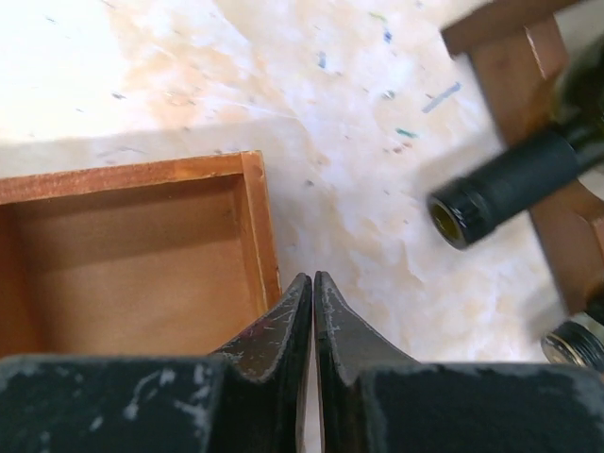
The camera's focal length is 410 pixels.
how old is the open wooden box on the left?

can't tell from the photo

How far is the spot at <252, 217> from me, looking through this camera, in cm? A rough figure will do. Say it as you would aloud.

thirteen centimetres

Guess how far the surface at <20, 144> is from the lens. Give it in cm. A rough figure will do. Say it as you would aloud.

fifteen centimetres

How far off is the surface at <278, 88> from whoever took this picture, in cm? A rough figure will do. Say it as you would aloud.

eighteen centimetres

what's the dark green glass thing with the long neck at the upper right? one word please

bottle

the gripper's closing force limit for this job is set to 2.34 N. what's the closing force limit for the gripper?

the closing force limit is 2.34 N.

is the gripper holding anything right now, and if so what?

nothing, its jaws look empty

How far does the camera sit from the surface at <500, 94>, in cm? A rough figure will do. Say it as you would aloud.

nineteen centimetres

